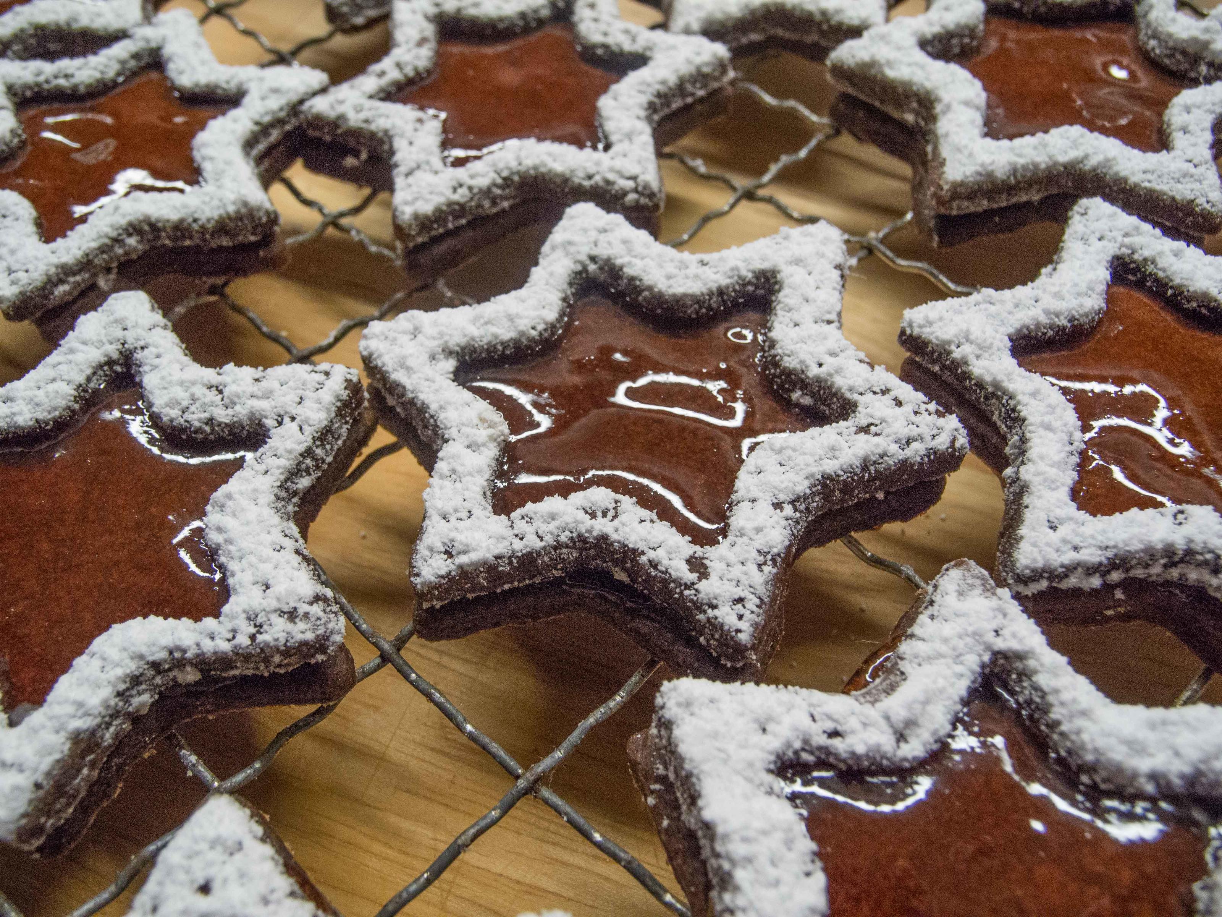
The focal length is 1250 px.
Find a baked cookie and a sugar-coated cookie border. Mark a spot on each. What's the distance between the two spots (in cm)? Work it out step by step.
Baked cookie: pixel (649, 439), depth ≈ 11.2 cm
Sugar-coated cookie border: pixel (610, 517), depth ≈ 10.6 cm
Offset across the image ≈ 0.8 cm
Depth offset = 11.2 - 10.6 = 0.6 cm
Straight-line distance = sqrt(offset across the image^2 + depth offset^2) = sqrt(0.8^2 + 0.6^2) = 1.0 cm
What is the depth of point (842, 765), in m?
0.096
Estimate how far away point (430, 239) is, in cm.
13.0
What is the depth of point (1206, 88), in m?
0.132
